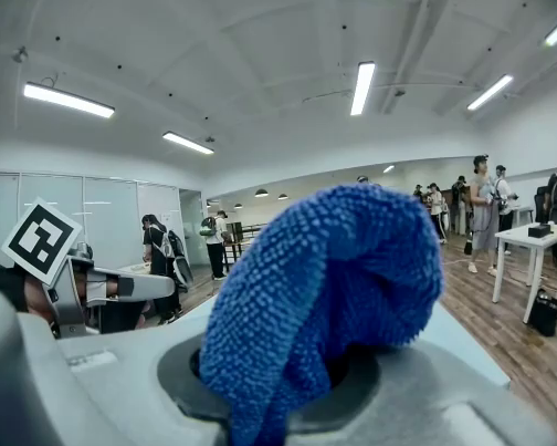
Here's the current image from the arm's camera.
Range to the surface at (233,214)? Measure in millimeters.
6079 millimeters
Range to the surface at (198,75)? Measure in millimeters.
2013 millimeters
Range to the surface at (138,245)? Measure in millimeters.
2600 millimeters
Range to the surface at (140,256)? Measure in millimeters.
2609 millimeters
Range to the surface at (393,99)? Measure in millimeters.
2684 millimeters
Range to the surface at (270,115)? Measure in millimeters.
3484 millimeters
